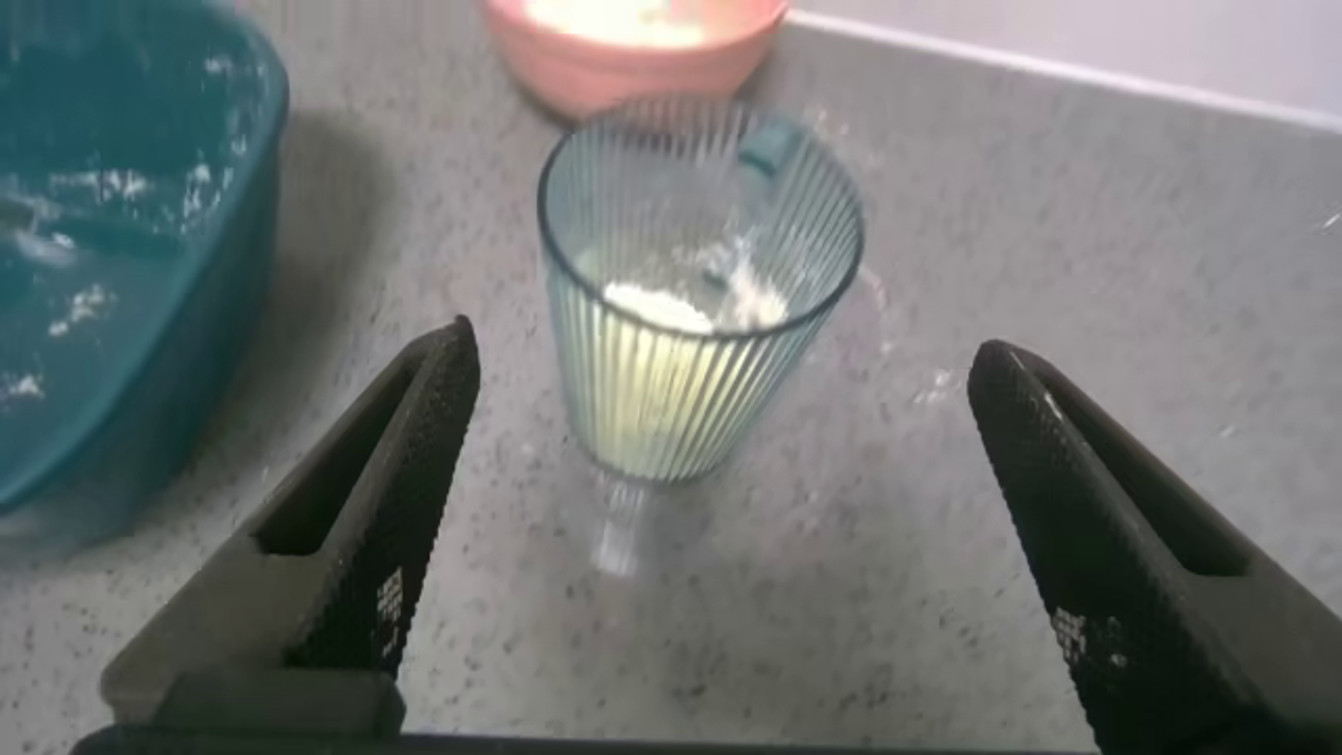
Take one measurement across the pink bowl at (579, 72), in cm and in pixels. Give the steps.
Real span ≈ 11.0 cm
Edges: (506, 58), (762, 58)
Span in the image = 762 - 506 = 256 px
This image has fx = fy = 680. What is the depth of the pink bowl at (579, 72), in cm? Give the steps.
Depth = focal length × real span / span in the image = 680 × 11.0 / 256 = 29.2 cm
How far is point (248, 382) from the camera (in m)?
0.249
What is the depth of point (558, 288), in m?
0.166
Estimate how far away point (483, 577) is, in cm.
22.6
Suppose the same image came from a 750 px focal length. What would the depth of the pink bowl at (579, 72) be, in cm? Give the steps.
Depth = focal length × real span / span in the image = 750 × 11.0 / 256 = 32.2 cm
